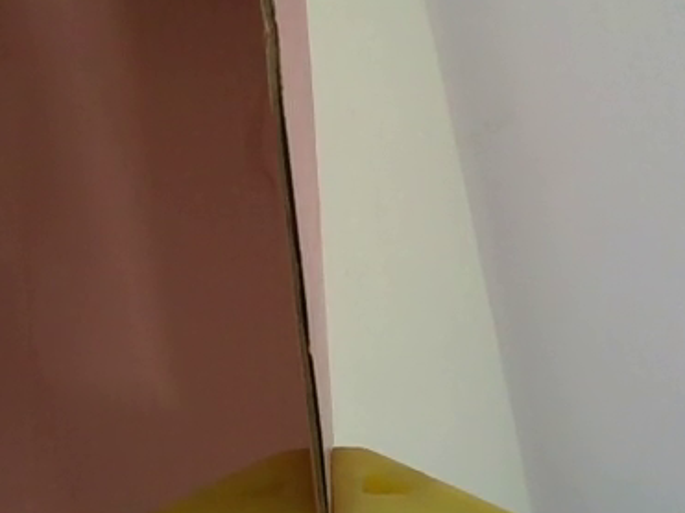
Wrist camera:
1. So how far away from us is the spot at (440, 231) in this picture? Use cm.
46.6 centimetres
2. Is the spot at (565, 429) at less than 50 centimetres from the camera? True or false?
False
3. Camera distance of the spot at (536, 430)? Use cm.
61.3 centimetres
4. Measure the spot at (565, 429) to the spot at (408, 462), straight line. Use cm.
25.2 centimetres
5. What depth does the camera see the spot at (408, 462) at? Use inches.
15.6 inches
